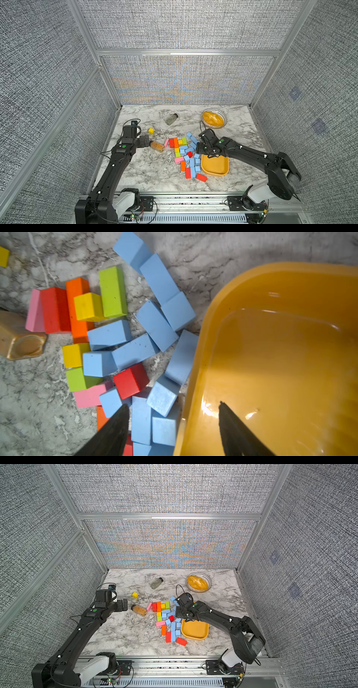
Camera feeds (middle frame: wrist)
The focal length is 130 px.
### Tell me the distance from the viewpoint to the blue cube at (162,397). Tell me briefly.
Relative to the camera, the blue cube at (162,397) sits at a depth of 148 mm.

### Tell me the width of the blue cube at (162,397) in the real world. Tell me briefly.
Edge to edge, the blue cube at (162,397) spans 30 mm.

